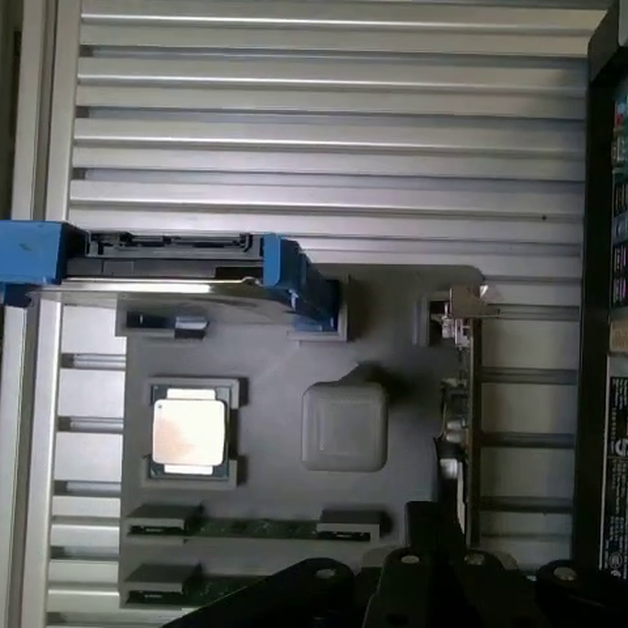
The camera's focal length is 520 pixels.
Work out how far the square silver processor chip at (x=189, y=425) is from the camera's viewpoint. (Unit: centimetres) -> Around 30.0 cm.
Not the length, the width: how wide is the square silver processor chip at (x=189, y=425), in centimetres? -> Looks like 4.2 cm.
